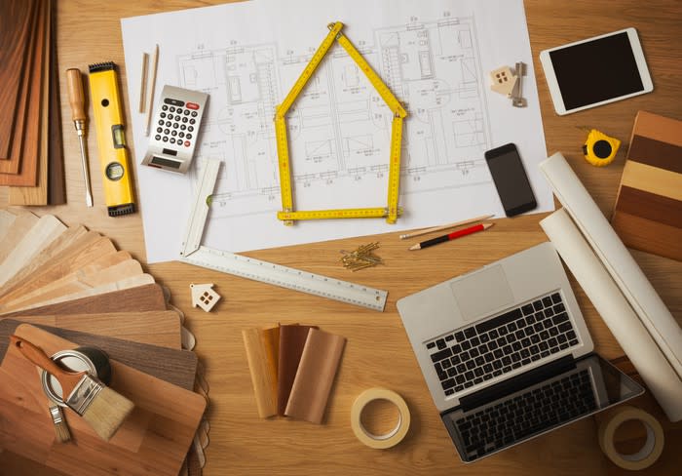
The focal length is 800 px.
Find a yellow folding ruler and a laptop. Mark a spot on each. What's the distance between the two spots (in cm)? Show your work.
Yellow folding ruler: pixel (284, 148), depth ~ 159.1 cm
Laptop: pixel (509, 353), depth ~ 154.0 cm
Difference across the image ~ 59.0 cm
Depth difference = 159.1 - 154.0 = 5.1 cm
Straight-line distance = sqrt(difference across the image**2 + depth difference**2) = sqrt(59.0**2 + 5.1**2) = 59.2 cm
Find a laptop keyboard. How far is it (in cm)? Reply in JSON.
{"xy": [502, 343], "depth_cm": 154.3}
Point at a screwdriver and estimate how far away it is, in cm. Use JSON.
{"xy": [79, 122], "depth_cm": 158.2}
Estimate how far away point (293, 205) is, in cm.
159.7
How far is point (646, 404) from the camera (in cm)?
154.8
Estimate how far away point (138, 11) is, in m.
1.60
